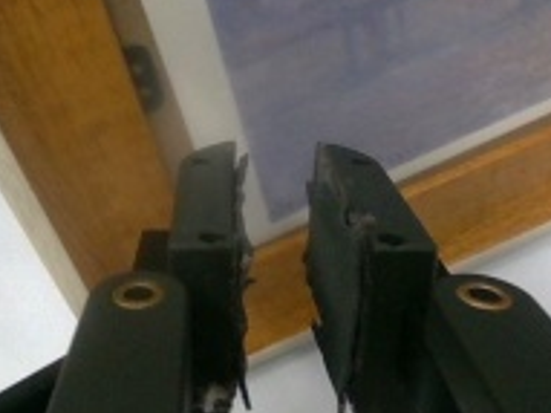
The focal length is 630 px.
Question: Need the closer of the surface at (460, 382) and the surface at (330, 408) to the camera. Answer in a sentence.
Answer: Weighing the surface at (460, 382) against the surface at (330, 408) for camera distance, the nearer is the surface at (460, 382).

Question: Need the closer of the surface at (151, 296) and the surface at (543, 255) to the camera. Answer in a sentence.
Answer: Weighing the surface at (151, 296) against the surface at (543, 255) for camera distance, the nearer is the surface at (151, 296).

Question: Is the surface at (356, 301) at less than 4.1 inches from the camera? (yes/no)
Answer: Yes

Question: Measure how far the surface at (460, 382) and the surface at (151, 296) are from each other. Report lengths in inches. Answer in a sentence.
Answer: In the real scene, the surface at (460, 382) and the surface at (151, 296) are separated by 1.3 inches, point to point.

